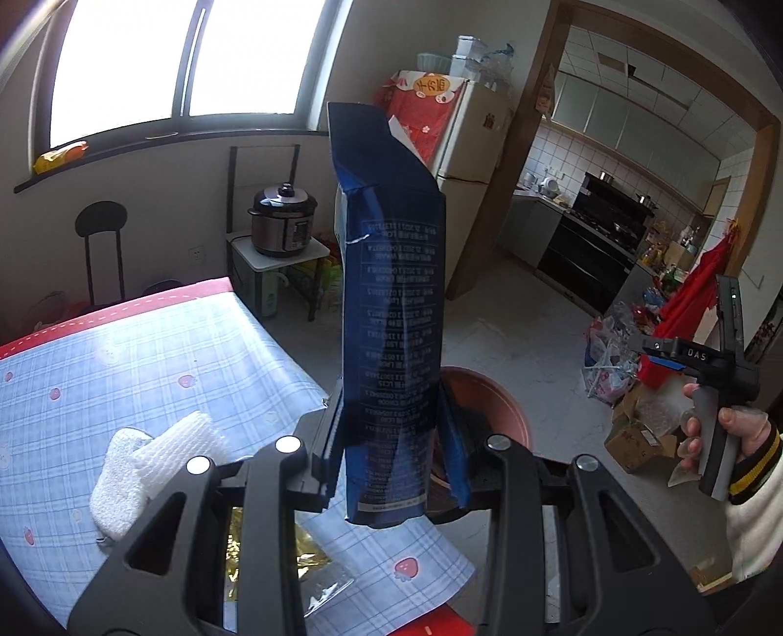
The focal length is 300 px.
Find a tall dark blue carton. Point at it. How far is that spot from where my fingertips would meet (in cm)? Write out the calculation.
Where the fingertips would meet: pixel (391, 393), depth ≈ 13.1 cm
Tall dark blue carton: pixel (392, 304), depth ≈ 9.3 cm
Ahead = object depth - fingertip depth = 9.3 - 13.1 = -3.8 cm
Right of the fingertips ≈ 0.0 cm
Down from the fingertips ≈ -3.8 cm
Straight-line distance = √(ahead² + right² + down²) = √((-3.8)² + 0.0² + (-3.8)²) = 5.4 cm
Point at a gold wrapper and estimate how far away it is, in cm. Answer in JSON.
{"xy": [308, 551], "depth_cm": 21.7}
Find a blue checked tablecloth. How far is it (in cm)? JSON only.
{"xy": [147, 362], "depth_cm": 34.5}
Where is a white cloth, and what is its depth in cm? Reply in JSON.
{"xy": [152, 460], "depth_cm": 19.6}
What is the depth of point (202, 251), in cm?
123.1
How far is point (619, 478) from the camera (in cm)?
115.5
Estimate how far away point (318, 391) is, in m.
0.386
